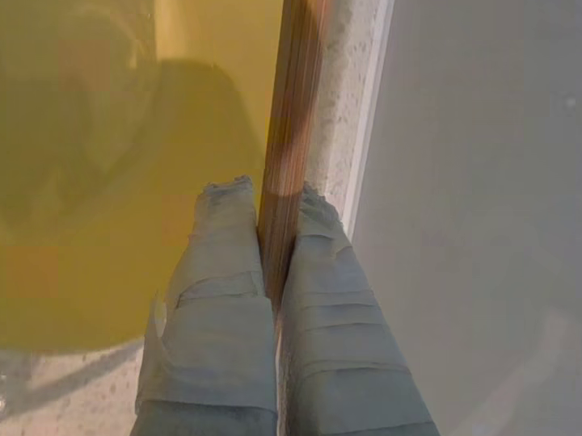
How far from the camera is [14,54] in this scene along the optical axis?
123 millimetres

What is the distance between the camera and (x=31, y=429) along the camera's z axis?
157mm

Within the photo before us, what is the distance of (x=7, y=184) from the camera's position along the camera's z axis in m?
0.131

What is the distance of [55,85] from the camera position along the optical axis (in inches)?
5.24

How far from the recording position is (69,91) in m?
0.136
